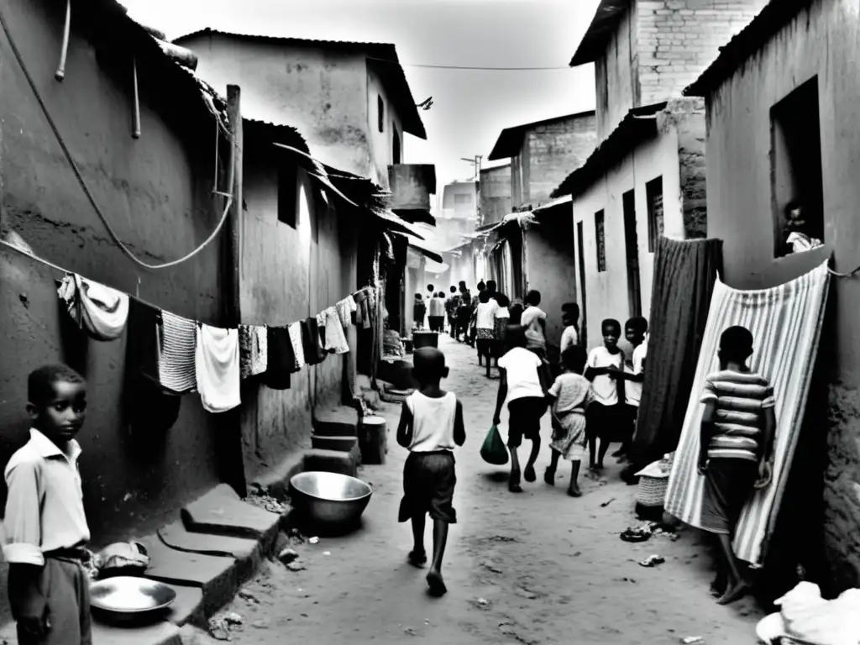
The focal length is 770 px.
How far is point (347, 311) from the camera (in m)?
9.789
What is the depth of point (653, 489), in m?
7.215
